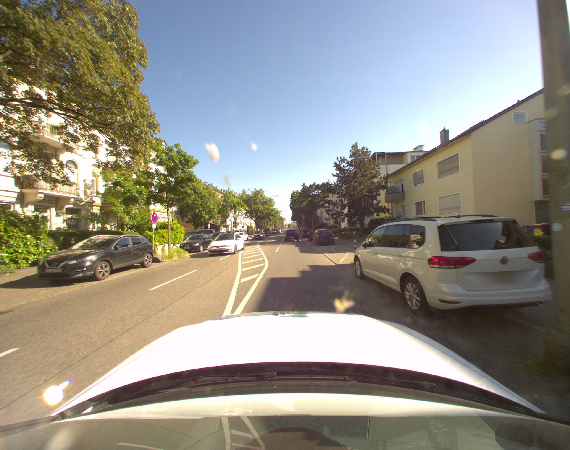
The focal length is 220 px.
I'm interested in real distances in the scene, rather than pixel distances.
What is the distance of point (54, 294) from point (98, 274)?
156 centimetres

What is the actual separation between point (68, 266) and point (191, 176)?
681 centimetres

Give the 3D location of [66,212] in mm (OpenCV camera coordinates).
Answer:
(-17894, -966, 18383)

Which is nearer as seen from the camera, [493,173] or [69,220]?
[493,173]

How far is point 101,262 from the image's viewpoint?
8129mm

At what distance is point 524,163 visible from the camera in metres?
16.0

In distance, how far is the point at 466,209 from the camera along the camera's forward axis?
663 inches

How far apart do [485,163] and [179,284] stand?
21136 mm

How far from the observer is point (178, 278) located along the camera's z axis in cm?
759

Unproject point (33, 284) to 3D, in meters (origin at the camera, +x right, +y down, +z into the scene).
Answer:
(-8.52, 2.01, 7.59)

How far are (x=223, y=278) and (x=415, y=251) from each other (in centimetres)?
539

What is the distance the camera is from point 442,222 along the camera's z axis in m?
3.49

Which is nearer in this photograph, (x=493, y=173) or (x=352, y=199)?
(x=493, y=173)

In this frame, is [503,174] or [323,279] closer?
[323,279]

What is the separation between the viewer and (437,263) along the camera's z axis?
10.9 feet

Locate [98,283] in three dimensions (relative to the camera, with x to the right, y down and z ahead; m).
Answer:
(-6.35, 1.99, 7.60)

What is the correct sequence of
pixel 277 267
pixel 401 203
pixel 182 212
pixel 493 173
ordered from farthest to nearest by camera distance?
pixel 182 212 → pixel 401 203 → pixel 493 173 → pixel 277 267

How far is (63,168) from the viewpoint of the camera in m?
11.1

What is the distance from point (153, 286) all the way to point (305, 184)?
21.4 m

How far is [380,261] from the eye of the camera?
16.3ft

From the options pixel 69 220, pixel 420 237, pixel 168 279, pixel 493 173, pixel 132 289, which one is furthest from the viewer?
pixel 69 220

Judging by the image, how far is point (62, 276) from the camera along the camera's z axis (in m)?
7.42

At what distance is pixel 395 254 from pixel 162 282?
265 inches
